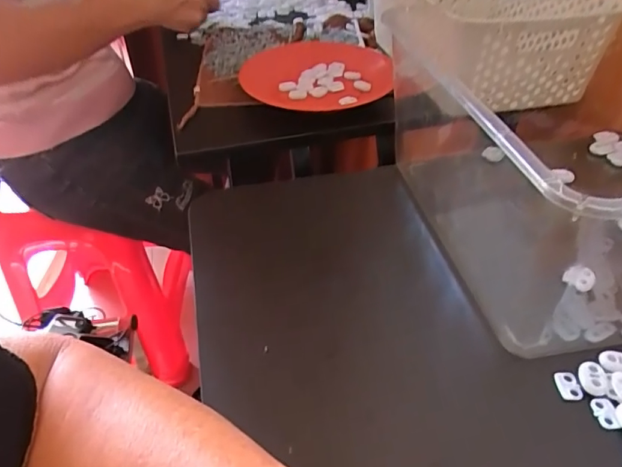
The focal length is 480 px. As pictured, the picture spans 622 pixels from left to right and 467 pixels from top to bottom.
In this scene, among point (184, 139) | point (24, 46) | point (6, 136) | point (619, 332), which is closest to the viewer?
point (619, 332)

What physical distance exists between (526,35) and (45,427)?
52.4 cm

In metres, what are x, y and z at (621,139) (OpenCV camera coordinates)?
(0.329, -0.100, 0.528)

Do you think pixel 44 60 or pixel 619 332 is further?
pixel 44 60

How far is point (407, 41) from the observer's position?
0.47 m

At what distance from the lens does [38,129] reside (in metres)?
0.78

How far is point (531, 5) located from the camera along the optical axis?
0.49 meters

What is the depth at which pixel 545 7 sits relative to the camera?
0.48 metres

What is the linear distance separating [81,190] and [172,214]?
0.520 ft

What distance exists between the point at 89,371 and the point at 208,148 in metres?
0.31

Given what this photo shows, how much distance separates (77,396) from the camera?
241 mm

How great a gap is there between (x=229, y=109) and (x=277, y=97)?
71 millimetres

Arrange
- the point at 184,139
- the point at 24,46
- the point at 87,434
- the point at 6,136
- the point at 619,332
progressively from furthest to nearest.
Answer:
1. the point at 6,136
2. the point at 24,46
3. the point at 184,139
4. the point at 619,332
5. the point at 87,434

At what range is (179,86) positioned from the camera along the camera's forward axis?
3.407ft

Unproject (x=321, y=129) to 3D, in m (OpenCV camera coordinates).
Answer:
(0.012, -0.118, 0.550)

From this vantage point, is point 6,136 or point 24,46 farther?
point 6,136

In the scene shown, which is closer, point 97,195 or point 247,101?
point 247,101

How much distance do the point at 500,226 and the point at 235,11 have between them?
2.358ft

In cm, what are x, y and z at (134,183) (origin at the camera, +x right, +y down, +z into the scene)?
(-29.9, -8.4, 80.6)

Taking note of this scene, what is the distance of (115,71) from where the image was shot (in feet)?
2.84

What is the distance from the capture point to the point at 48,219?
867mm

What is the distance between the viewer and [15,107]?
2.382 feet

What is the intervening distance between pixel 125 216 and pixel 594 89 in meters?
0.71
